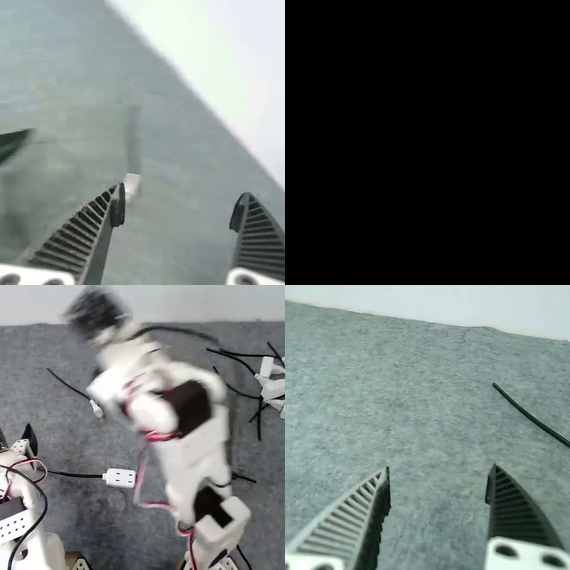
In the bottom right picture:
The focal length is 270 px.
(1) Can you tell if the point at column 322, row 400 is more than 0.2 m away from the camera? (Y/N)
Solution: Y
